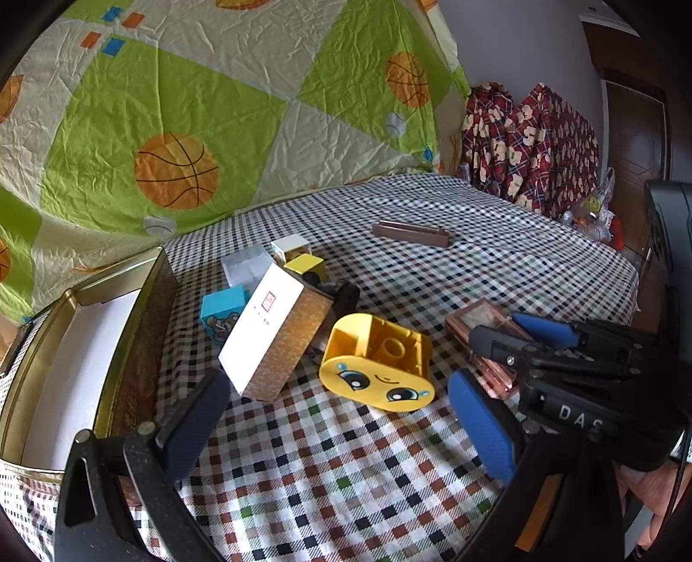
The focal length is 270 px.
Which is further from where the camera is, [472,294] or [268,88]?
[268,88]

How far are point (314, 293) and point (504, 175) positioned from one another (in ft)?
2.650

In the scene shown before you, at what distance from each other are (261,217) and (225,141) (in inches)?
6.39

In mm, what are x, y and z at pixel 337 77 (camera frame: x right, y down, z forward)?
(0, -449, 408)

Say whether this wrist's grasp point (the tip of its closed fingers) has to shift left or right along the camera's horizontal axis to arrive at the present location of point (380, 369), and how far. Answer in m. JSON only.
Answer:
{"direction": "right", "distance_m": 0.020}

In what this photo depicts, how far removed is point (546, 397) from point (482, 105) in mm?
902

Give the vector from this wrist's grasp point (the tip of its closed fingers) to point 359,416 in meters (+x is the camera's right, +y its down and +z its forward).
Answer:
(0.013, 0.036, 0.013)

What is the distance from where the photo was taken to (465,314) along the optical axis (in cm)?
17.5

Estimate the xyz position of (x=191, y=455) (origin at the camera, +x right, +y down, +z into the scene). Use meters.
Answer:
(-0.050, 0.054, 0.068)

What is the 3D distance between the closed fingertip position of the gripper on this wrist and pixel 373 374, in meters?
0.019

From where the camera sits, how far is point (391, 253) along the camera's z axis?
297 millimetres

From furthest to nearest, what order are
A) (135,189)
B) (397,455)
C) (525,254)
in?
(135,189)
(525,254)
(397,455)

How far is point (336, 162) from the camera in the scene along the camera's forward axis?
0.512m

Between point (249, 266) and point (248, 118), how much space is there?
0.327 metres

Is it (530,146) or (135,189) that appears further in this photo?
(530,146)

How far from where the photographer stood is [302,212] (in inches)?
17.46

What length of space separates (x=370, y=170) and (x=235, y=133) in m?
0.310

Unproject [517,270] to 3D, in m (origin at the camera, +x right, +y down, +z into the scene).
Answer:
(0.198, -0.027, 0.243)

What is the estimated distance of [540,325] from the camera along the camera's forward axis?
5.60 inches

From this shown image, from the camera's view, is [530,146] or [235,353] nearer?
[235,353]

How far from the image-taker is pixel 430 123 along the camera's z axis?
1.768 ft

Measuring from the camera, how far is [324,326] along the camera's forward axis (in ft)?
0.538

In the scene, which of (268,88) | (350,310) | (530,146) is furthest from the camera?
(530,146)

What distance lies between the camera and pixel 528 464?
0.151ft

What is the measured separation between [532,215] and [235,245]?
1.681 ft

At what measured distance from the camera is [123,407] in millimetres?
113

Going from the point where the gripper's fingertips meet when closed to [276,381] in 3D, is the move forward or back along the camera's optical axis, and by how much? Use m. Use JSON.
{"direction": "forward", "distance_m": 0.020}
